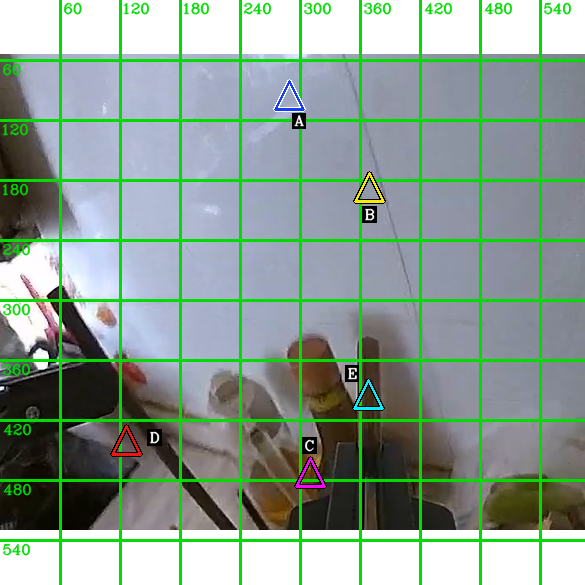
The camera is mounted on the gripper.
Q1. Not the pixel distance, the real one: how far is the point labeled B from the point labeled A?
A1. 7.7 centimeters

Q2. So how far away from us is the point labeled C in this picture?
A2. 50.5 centimeters

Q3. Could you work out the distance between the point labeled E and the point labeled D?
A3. 70.1 centimeters

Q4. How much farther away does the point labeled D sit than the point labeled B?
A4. 42.1 centimeters

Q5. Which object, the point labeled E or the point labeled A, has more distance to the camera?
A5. the point labeled A

